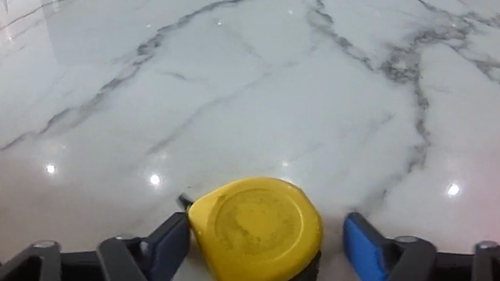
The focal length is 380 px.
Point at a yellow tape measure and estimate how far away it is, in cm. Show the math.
Pixel: (255, 229)
Opposite edges: (208, 265), (315, 209)
Size in pixels = √((315 − 208)² + (265 − 209)²) = 121 px
Real size ≈ 4.4 cm
Depth = focal length × real size / size in pixels = 380 × 4.4 / 121 = 13.8 cm
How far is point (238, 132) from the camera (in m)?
0.21
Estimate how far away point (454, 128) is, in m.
0.21
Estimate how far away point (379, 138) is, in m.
0.20
